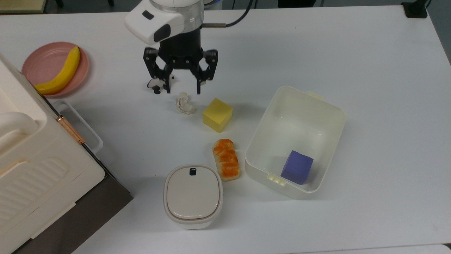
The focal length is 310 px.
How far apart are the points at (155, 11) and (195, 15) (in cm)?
6.1
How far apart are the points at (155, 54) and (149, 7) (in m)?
0.118
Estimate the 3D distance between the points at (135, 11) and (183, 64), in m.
0.144
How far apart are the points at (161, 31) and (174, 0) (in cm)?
4.9
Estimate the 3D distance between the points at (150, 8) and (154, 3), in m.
0.011
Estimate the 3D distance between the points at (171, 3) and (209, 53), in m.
0.148
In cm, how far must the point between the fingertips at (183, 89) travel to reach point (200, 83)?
4.6
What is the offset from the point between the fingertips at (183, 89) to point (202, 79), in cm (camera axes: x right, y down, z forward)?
4.4, -1.5, -4.0
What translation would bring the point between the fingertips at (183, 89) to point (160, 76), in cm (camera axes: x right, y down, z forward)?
-4.2, -2.1, -4.2
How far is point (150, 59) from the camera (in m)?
0.595
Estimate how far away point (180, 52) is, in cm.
55.0
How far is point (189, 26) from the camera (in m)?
0.506
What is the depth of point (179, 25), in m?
0.493
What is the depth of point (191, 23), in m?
0.506
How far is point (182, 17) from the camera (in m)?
0.487
